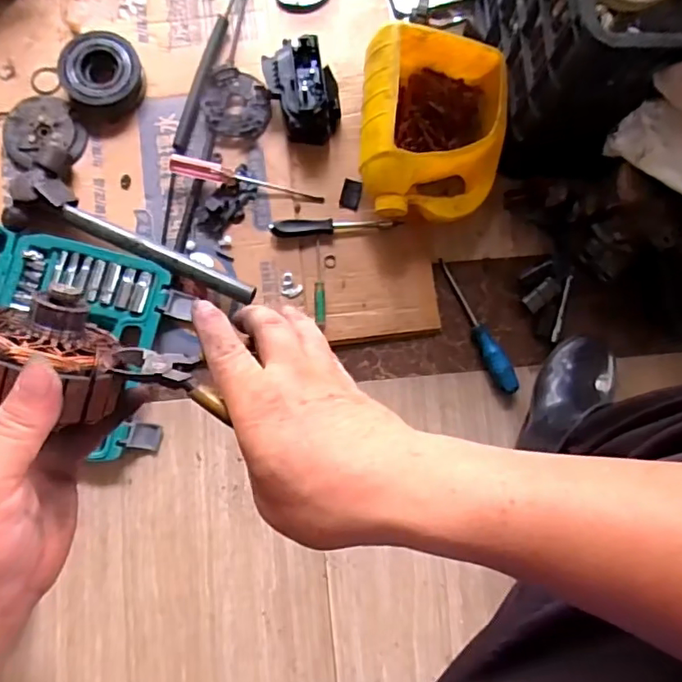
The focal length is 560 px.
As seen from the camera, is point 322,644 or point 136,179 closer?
point 322,644

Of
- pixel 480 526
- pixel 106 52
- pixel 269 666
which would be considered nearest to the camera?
pixel 480 526

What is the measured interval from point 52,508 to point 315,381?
0.146 m

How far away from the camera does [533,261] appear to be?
769mm

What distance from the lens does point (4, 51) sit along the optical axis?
30.91 inches

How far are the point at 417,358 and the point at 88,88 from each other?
568mm

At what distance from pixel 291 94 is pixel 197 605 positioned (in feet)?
2.129

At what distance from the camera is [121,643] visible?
0.666 metres

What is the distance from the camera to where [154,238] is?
0.741m

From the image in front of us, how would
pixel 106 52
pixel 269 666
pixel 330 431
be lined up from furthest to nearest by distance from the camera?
pixel 106 52 > pixel 269 666 > pixel 330 431

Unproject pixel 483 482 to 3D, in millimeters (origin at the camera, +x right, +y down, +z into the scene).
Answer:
(57, 56, 221)

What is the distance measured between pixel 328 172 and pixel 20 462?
60.3 centimetres

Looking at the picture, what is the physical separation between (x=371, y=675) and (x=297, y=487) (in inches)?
22.02

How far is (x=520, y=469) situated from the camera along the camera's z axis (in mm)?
225

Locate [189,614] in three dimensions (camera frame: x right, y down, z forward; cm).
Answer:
(-18.4, 33.2, 67.4)

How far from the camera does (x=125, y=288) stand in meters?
0.694

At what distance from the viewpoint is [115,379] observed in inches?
10.95

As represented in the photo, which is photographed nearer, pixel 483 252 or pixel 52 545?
pixel 52 545

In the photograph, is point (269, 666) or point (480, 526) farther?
point (269, 666)

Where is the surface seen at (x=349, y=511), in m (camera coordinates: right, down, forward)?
(0.004, 0.072, 0.233)

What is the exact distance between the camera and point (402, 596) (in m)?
0.693

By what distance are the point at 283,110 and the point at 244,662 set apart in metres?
0.699

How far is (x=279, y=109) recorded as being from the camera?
75.4 centimetres
